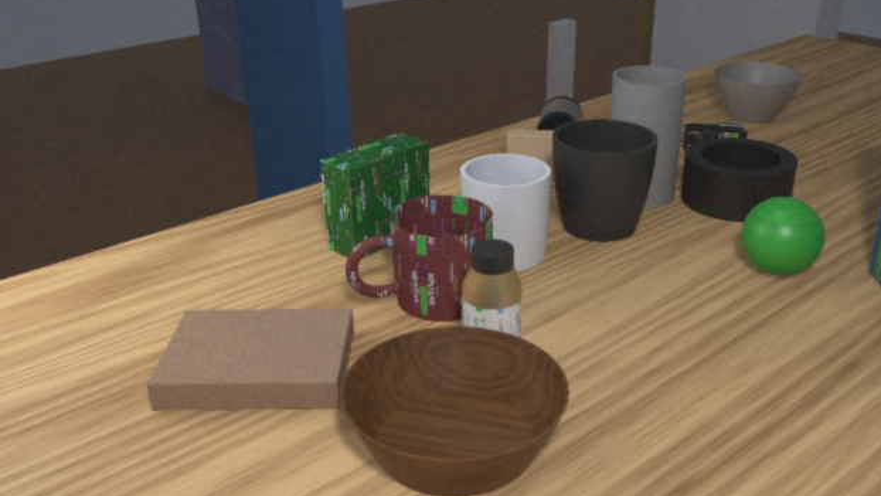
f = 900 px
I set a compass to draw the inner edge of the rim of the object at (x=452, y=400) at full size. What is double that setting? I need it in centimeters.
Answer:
13.7 cm.
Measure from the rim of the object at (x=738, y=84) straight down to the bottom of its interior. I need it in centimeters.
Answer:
5.6 cm.
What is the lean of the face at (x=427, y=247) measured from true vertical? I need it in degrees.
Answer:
0°.
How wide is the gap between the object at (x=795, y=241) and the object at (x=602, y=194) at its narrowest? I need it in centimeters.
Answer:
9.1 cm.
